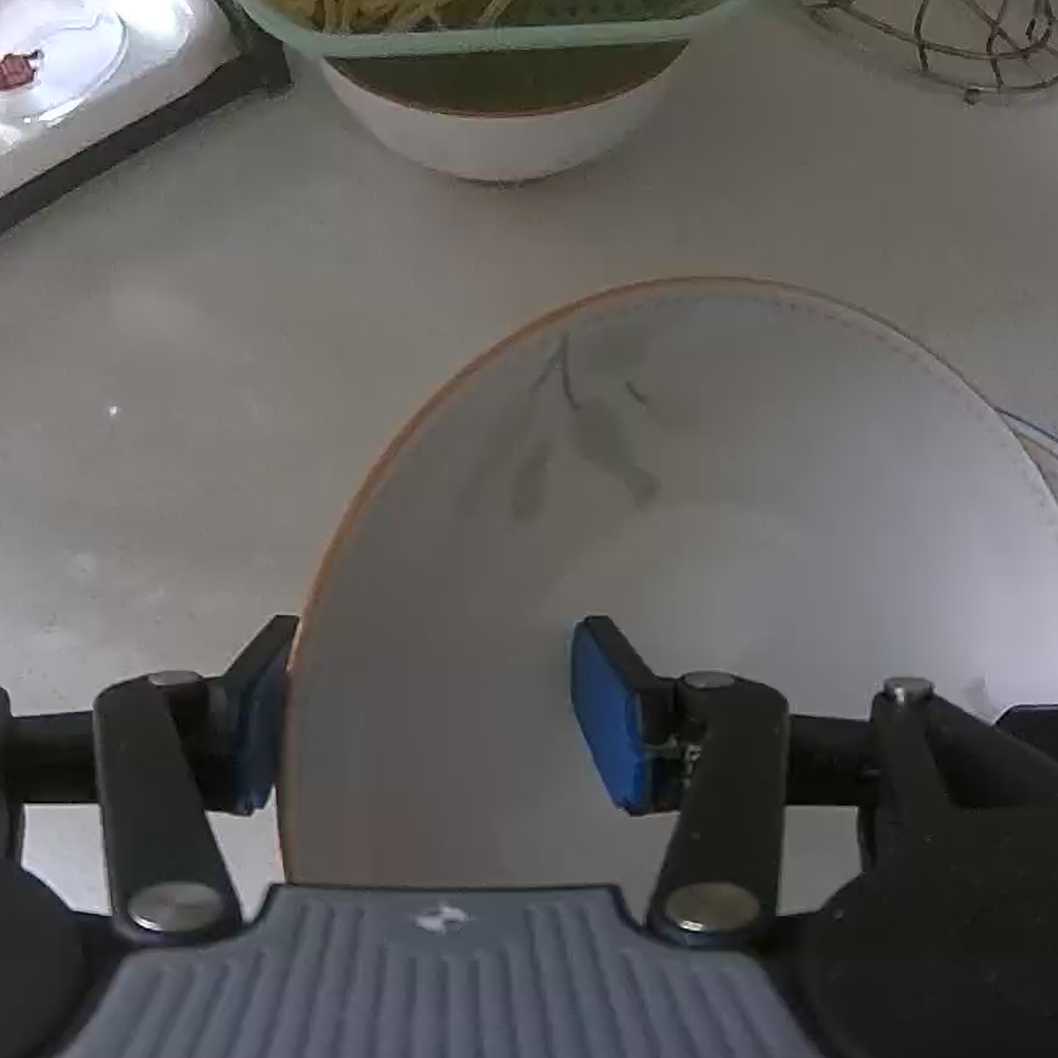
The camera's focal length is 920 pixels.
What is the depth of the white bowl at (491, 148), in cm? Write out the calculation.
True size ~ 7.8 cm
Edge pixels: (358, 120), (642, 122)
Size in the image = sqrt((642 - 358)**2 + (122 - 120)**2) = 284 px
Depth = focal length * true size / size in the image = 920 * 7.8 / 284 = 25.3 cm
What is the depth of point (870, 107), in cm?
29.2
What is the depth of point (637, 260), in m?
0.269
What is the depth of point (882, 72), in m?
0.300
